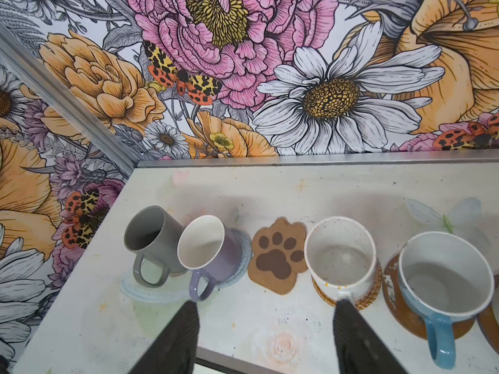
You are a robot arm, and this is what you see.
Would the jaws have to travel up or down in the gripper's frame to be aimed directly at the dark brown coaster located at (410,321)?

down

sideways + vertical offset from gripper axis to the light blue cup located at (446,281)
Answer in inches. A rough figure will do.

right: 9 in and down: 7 in

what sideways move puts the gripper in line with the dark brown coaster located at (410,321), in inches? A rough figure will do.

right: 8 in

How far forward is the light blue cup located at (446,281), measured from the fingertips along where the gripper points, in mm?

162 mm

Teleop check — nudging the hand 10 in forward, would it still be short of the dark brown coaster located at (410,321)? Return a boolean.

false

